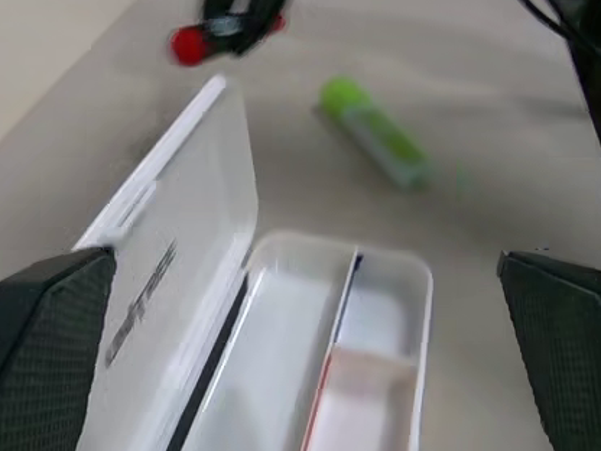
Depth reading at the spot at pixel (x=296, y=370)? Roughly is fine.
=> 24 cm
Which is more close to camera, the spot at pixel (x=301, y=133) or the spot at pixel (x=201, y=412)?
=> the spot at pixel (x=201, y=412)
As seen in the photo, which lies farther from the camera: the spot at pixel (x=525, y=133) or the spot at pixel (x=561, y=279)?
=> the spot at pixel (x=525, y=133)
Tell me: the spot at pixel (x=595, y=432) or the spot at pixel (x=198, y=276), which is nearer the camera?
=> the spot at pixel (x=595, y=432)
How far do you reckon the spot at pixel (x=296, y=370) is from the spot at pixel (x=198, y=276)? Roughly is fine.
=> 6 cm
